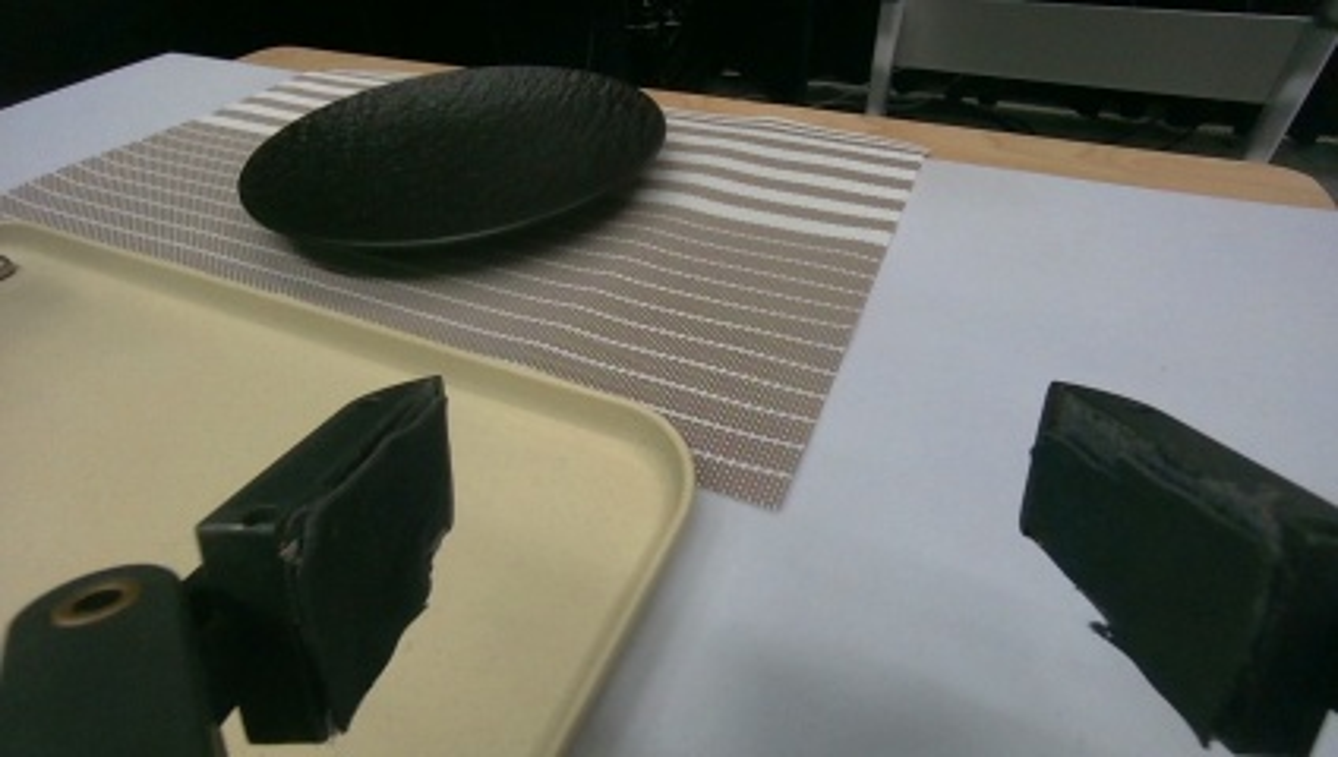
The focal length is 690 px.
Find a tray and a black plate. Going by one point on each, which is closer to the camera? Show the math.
Tray: pixel (175, 370), depth ≈ 25.0 cm
Black plate: pixel (452, 156), depth ≈ 36.4 cm
Compare the depths: 25.0 < 36.4
Closer: tray
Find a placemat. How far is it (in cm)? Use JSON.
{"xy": [676, 298], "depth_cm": 27.4}
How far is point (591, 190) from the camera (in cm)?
30.2
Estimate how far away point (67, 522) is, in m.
0.20
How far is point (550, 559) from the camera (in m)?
0.19
